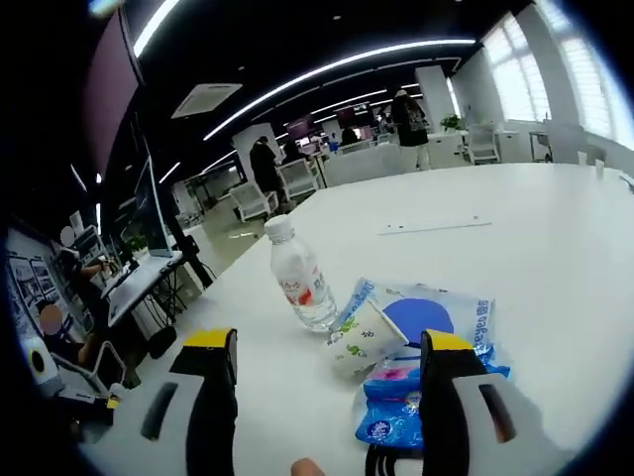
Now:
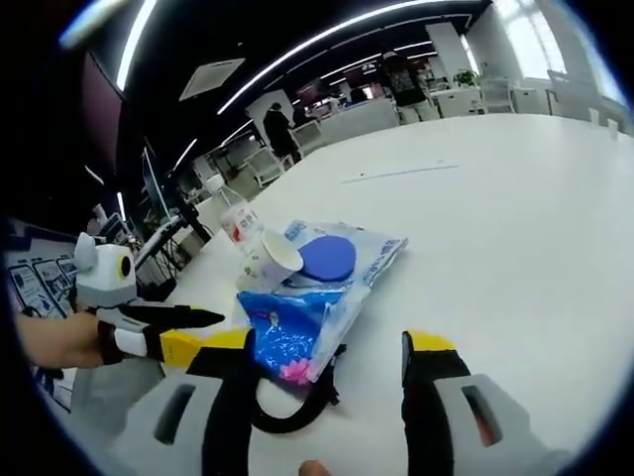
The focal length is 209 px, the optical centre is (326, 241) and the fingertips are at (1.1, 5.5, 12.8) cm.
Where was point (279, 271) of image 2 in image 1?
[398, 346]
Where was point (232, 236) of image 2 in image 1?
[297, 298]
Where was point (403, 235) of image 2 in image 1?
[489, 296]
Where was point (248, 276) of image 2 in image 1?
[354, 356]
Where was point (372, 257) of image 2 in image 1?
[470, 319]
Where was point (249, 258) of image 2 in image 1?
[352, 333]
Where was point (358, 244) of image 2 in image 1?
[448, 307]
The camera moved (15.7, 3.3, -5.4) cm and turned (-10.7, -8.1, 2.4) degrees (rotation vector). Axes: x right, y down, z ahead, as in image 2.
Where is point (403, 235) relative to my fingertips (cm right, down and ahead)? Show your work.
Match in image 1: (489, 296)
Lens distortion: too large to triangulate
Estimated depth ≈ 26.9 cm
Right of the camera ≈ 10.4 cm
Down from the camera ≈ -0.8 cm
Offset = (right, down, depth) - fingertips = (10.4, -0.8, 26.9) - (1.1, 5.5, 12.8) = (9.3, -6.3, 14.1) cm
Would closing now pinch that exact spot? no
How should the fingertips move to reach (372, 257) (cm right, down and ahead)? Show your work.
Match in image 1: (470, 319)
Lens distortion: too large to triangulate
Estimated depth ≈ 24.4 cm
Right of the camera = (x - centre x) * depth / focal length = (372 - 326) * 24.4 / 209 = 5.4 cm
Down from the camera = (y - centre y) * depth / focal length = (257 - 241) * 24.4 / 209 = 1.9 cm
Offset = (right, down, depth) - fingertips = (5.4, 1.9, 24.4) - (1.1, 5.5, 12.8) = (4.3, -3.6, 11.6) cm
Would closing now pinch that exact spot? no
